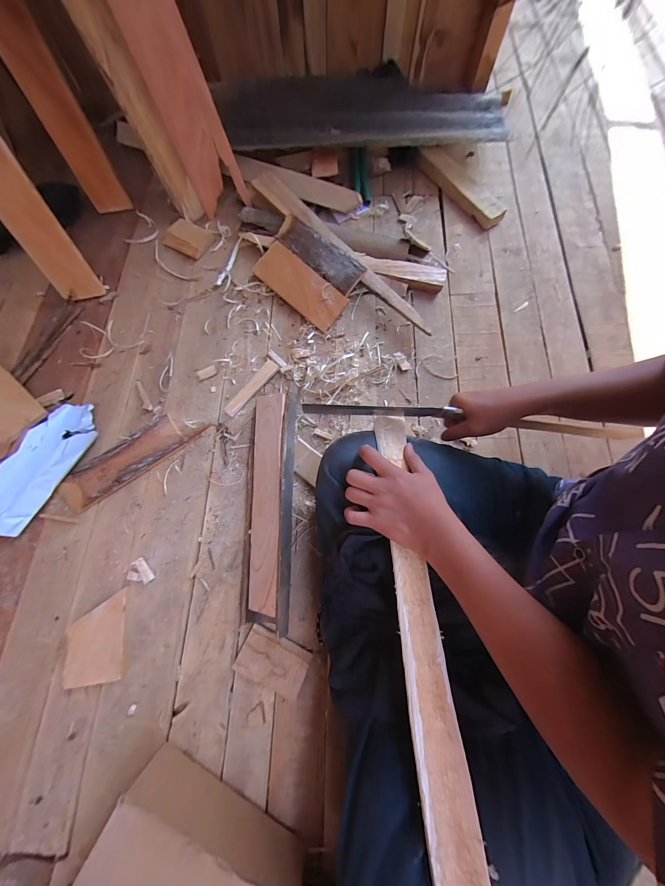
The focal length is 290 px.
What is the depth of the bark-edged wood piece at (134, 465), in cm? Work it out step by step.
Endpoints: (71, 510), (212, 423)
Physical size: about 33.7 cm
Apparent size = sqrt((212 - 71)^2 + (510 - 423)^2) = 166 px
Depth = focal length * physical size / apparent size = 290 * 33.7 / 166 = 58.9 cm
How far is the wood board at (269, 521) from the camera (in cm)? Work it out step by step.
Endpoints: (270, 394), (262, 617)
Physical size: about 39.8 cm
Apparent size = sqrt((270 - 262)^2 + (617 - 394)^2) = 223 px
Depth = focal length * physical size / apparent size = 290 * 39.8 / 223 = 51.8 cm
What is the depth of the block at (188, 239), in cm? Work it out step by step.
Endpoints: (167, 228), (208, 249)
Physical size: about 12.0 cm
Apparent size = sqrt((208 - 167)^2 + (249 - 228)^2) = 46 px
Depth = focal length * physical size / apparent size = 290 * 12.0 / 46 = 75.7 cm
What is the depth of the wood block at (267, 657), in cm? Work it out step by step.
Endpoints: (241, 647), (304, 678)
Physical size: about 11.8 cm
Apparent size = sqrt((304 - 241)^2 + (678 - 647)^2) = 70 px
Depth = focal length * physical size / apparent size = 290 * 11.8 / 70 = 48.9 cm
